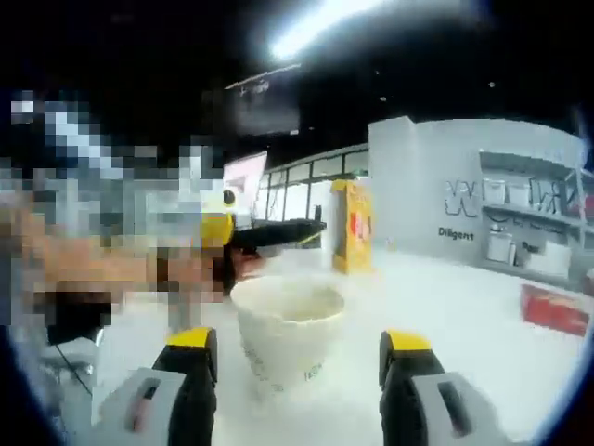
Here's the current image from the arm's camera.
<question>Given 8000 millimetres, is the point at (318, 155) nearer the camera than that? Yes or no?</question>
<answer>yes</answer>
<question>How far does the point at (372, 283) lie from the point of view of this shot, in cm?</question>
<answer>40.1 centimetres</answer>
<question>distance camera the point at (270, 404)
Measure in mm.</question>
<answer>98 millimetres</answer>
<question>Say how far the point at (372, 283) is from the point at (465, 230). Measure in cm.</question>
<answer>233.2 centimetres</answer>
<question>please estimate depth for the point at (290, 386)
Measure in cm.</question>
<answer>10.2 centimetres</answer>
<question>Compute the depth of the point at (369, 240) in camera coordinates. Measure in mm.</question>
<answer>581 millimetres</answer>
